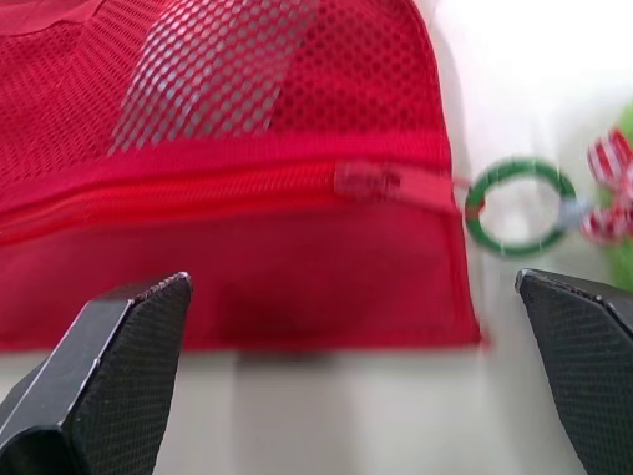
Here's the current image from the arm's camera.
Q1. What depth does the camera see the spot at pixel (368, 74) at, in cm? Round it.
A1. The depth is 12 cm.

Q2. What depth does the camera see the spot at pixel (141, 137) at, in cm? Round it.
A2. I'd estimate 12 cm.

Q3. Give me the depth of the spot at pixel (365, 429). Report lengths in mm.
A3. Estimated at 96 mm.

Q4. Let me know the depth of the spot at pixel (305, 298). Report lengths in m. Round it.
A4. 0.10 m or so.

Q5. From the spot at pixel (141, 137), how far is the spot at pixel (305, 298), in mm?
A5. Roughly 59 mm.

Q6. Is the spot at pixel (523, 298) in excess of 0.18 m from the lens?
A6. Nope.

